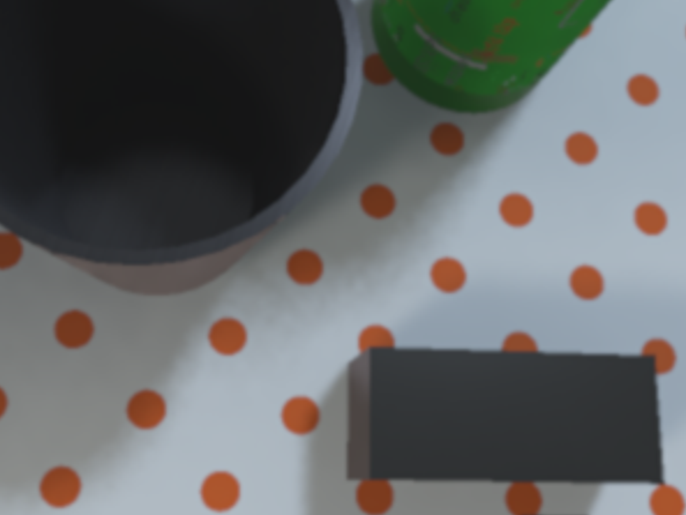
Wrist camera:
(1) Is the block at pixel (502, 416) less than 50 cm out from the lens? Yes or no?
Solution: yes
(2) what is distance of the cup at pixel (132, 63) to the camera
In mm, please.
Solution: approx. 251 mm
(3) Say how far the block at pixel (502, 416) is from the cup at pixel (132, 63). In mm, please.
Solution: approx. 140 mm
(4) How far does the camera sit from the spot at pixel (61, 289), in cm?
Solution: approx. 25.7 cm
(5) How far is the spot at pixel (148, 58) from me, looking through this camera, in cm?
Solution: approx. 25.0 cm
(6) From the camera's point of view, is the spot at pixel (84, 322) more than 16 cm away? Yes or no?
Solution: yes
